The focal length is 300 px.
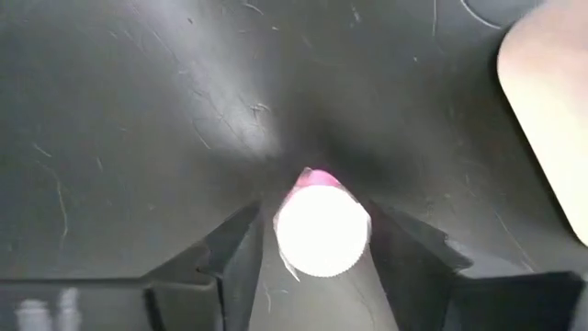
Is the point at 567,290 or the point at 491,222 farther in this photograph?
the point at 491,222

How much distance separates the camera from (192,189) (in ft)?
0.51

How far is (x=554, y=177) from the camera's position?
0.432ft

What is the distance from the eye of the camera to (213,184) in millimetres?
155

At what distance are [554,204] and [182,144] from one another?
186 mm

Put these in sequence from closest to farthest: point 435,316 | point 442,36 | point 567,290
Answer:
point 567,290
point 435,316
point 442,36

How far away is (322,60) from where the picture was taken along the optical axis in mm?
146

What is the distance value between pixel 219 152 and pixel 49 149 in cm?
9.3

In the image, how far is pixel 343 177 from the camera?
150 millimetres

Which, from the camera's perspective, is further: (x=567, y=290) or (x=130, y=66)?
(x=130, y=66)

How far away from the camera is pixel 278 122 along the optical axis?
150 mm

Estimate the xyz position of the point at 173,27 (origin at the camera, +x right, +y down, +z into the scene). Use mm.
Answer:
(-59, -68, 149)

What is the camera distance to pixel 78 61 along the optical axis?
15.4cm

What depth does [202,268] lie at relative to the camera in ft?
0.20

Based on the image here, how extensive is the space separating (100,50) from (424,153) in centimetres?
17.1

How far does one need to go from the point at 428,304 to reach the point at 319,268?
0.03 m

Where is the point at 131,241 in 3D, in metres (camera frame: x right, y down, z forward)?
(-0.086, 0.042, 0.160)

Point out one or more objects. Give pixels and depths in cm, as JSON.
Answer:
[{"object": "white cap", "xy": [322, 233], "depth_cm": 9.0}]
